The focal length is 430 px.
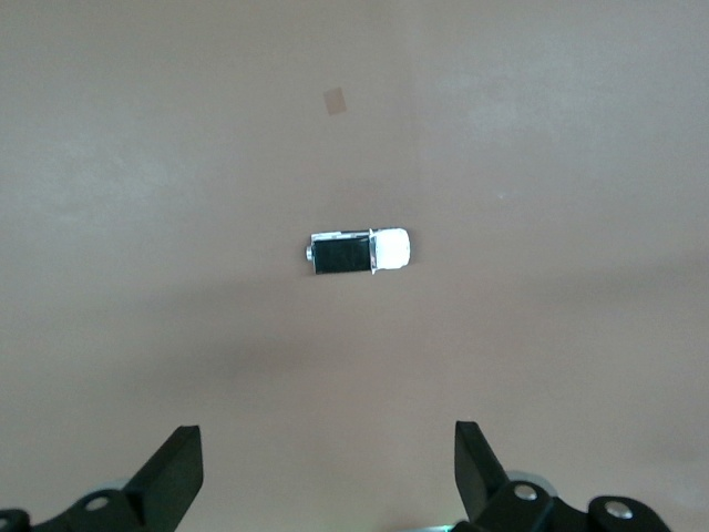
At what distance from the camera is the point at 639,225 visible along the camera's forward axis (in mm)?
561

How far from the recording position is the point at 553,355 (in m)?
0.602

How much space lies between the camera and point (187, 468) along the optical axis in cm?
13.9

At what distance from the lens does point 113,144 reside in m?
0.555

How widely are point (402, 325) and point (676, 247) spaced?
0.378 metres

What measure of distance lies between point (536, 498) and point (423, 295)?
1.612 feet

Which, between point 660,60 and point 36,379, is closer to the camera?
point 660,60

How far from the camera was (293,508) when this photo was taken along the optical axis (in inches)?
26.25

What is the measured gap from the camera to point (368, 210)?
56.7 centimetres

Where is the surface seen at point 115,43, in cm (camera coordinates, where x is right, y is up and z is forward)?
(-30.1, 28.2, 52.9)

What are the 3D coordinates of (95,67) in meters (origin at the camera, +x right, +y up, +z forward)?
(-0.330, 0.256, 0.535)

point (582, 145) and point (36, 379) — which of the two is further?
point (36, 379)

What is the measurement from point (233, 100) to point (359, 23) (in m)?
0.182

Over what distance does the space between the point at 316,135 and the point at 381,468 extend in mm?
490

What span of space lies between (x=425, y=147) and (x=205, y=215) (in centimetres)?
30.3

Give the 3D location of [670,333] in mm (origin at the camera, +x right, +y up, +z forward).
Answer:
(434, -86, 590)

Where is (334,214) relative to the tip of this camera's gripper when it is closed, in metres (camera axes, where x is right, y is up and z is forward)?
(-0.021, 0.137, 0.405)

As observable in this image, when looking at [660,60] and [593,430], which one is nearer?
[660,60]

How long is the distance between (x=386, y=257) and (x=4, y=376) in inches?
23.11

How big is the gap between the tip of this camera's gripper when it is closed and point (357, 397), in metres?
0.475

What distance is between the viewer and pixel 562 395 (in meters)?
0.615

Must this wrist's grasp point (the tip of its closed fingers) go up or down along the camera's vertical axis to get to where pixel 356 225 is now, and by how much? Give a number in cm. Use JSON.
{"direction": "up", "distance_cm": 12.2}

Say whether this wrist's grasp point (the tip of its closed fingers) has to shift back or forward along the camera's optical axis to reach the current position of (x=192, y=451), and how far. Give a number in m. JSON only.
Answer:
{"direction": "back", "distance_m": 0.020}

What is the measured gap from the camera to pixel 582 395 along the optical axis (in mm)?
614

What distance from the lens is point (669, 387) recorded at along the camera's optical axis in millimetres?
608
